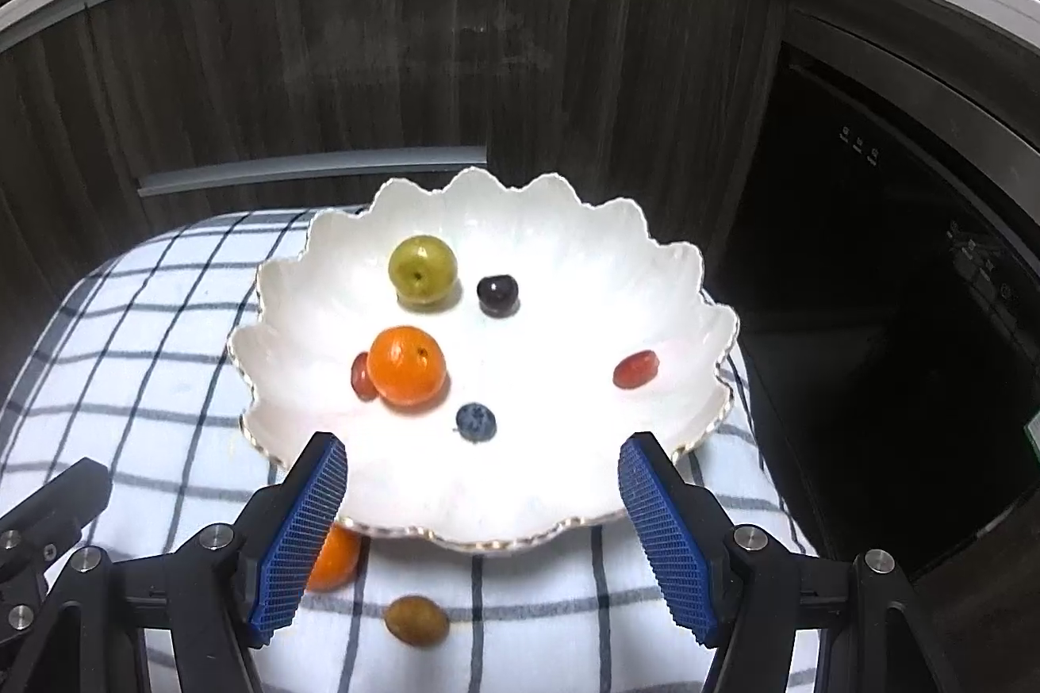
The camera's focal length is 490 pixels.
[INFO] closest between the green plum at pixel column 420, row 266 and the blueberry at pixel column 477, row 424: The blueberry
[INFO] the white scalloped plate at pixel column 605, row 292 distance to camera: 33.9 centimeters
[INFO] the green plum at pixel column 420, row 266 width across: 4.6 centimeters
